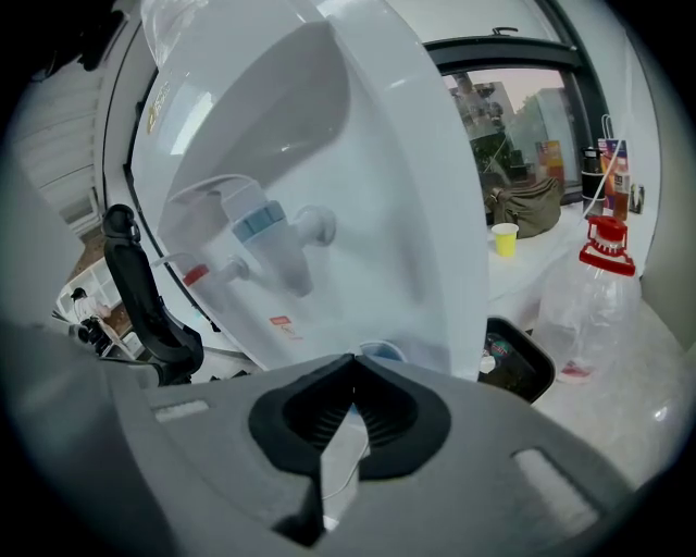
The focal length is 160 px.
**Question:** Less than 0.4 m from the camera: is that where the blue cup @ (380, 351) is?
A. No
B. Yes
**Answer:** B

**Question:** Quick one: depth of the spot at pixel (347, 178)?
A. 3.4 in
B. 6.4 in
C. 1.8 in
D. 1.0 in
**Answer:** A

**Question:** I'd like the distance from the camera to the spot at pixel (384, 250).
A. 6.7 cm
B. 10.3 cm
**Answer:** B

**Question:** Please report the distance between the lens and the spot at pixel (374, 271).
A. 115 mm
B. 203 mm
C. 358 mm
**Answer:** A

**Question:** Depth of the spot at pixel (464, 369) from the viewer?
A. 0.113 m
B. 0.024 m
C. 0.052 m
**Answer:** A

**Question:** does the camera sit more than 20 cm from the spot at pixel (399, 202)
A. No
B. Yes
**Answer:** A

